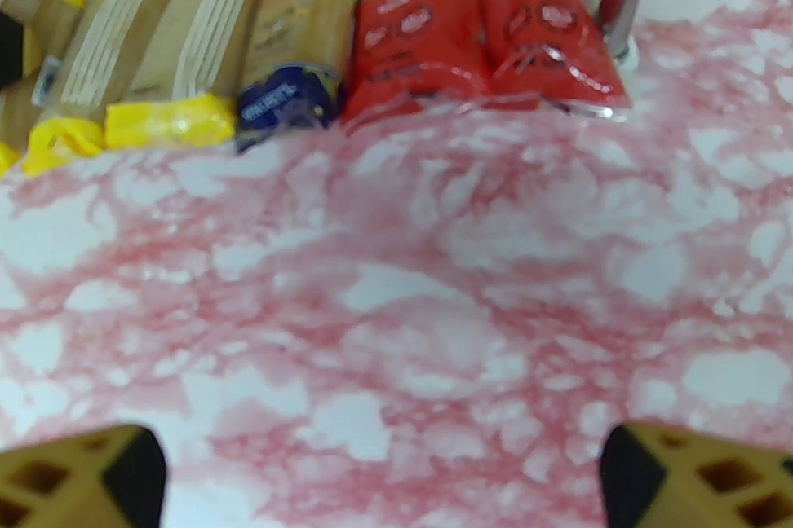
in gripper-cam coordinates, is the red spaghetti pack located at (x=417, y=42) an up move or a down move?
=> up
sideways and vertical correction to aim the gripper at the yellow PASTATIME spaghetti pack located at (x=181, y=94)?
=> left 11.1 centimetres, then up 0.9 centimetres
How much does the wrist need to advance for the fingertips to be even with the yellow PASTATIME spaghetti pack located at (x=181, y=94)?
=> 21.7 centimetres
Would you say the red spaghetti pack located at (x=417, y=42) is left or right of the gripper?
=> right
how much further does the gripper need to advance to be level with the red spaghetti pack located at (x=417, y=42)
=> 20.6 centimetres
